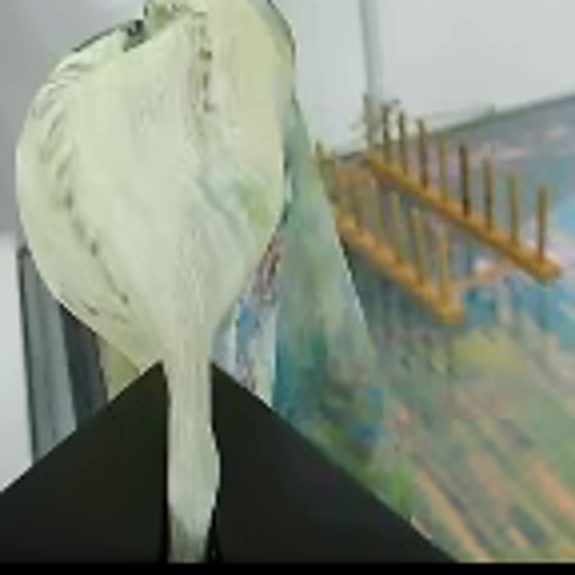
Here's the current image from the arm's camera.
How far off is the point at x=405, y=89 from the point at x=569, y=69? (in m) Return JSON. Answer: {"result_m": 0.218}
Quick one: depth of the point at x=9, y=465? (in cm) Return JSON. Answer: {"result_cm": 79.7}
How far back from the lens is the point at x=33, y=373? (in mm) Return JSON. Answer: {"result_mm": 910}
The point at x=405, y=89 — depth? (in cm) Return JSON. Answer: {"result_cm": 120.2}
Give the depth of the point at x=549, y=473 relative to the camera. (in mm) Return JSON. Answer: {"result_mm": 703}
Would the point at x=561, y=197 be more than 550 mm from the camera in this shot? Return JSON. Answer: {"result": true}
